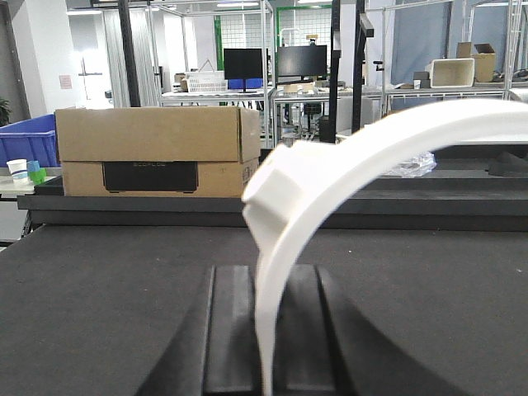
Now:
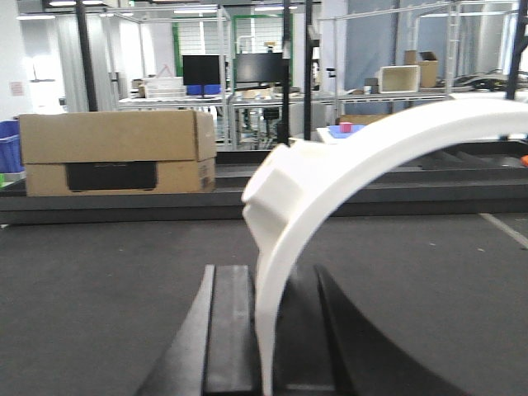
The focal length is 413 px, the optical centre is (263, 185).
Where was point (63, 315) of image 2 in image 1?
[93, 334]
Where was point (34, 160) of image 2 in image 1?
[70, 157]
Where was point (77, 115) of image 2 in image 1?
[116, 111]
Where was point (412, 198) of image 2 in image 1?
[485, 210]
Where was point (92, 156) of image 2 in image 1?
[131, 154]
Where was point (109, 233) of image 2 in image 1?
[146, 238]
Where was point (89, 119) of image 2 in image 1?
[128, 115]
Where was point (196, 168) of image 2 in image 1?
[240, 170]
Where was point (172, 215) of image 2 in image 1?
[212, 220]
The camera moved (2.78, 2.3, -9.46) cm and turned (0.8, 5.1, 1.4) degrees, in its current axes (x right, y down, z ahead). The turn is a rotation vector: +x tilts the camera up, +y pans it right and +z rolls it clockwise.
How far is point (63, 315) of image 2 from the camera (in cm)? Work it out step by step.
Match in image 1: (93, 334)
Lens distortion: small
With the camera's turn undone = (93, 334) rotated by (-0.8, -5.1, -1.4) degrees = (51, 352)
Disparity in y = 352 - 315 = 37 px
Pixels from centre = 352 - 185 = 167 px
Depth = (focal length * move down - pixels from centre * move ahead) / disparity = (413 * 2.3 - 167 * (-9.46)) / 37 = (949.9 - (-1579.82)) / 37 = 2529.72 / 37 = 68.4 cm
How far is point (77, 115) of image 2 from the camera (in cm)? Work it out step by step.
Match in image 1: (116, 111)
Lens distortion: small
With the camera's turn undone = (116, 111) rotated by (-0.8, -5.1, -1.4) degrees = (72, 119)
Disparity in x = 72 - 77 = -5 px, too small to triangulate
Estimated depth: about 103.1 cm
